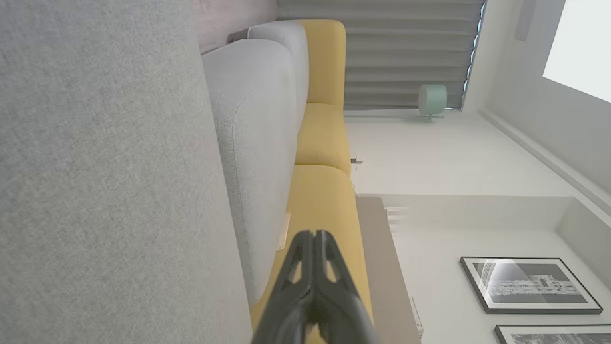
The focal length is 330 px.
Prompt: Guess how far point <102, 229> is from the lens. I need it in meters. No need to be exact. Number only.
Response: 0.2

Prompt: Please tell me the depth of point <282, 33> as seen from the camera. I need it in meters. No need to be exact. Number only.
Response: 1.7

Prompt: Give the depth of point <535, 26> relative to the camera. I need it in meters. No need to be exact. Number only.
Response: 3.0

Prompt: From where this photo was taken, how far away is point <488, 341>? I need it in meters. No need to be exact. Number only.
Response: 1.4

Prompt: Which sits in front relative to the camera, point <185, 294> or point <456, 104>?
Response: point <185, 294>

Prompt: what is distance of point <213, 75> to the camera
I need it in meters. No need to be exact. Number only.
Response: 0.8

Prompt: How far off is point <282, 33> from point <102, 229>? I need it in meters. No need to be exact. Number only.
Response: 1.7

